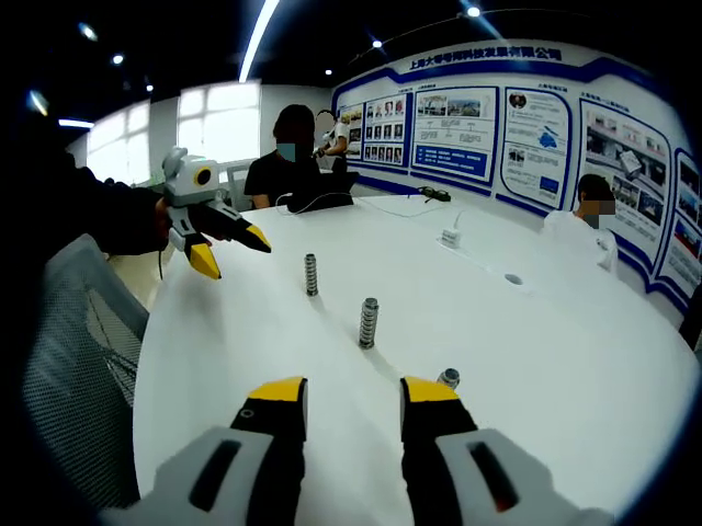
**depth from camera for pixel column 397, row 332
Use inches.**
9.9 in

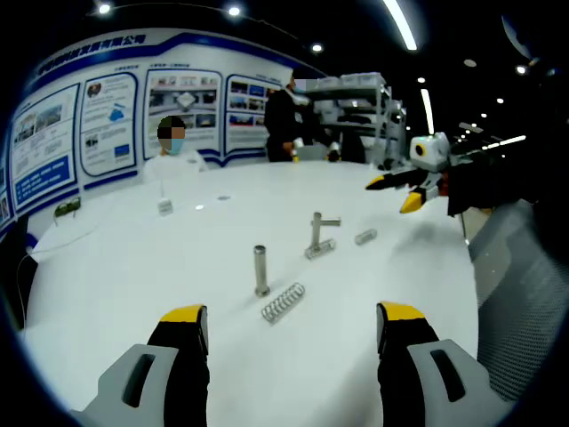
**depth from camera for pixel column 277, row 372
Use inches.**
4.3 in

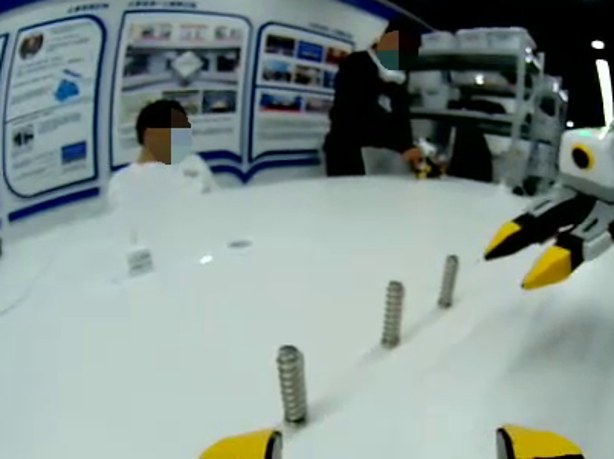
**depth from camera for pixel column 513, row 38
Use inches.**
71.2 in

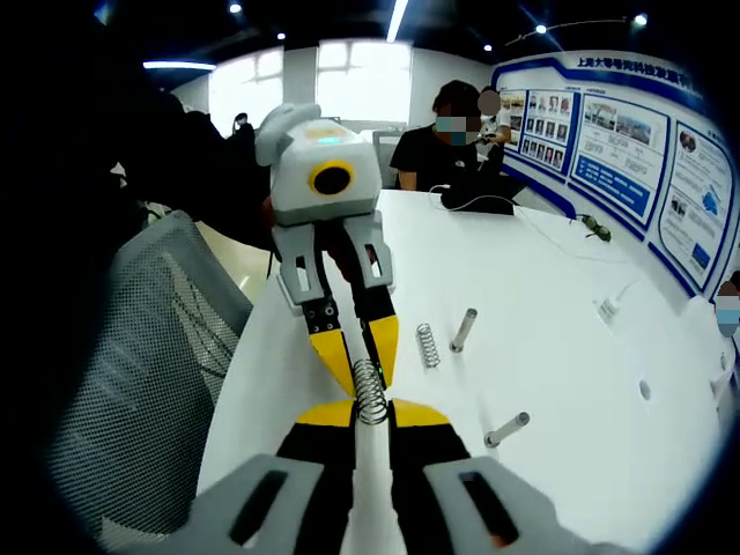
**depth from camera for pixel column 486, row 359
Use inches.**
9.7 in

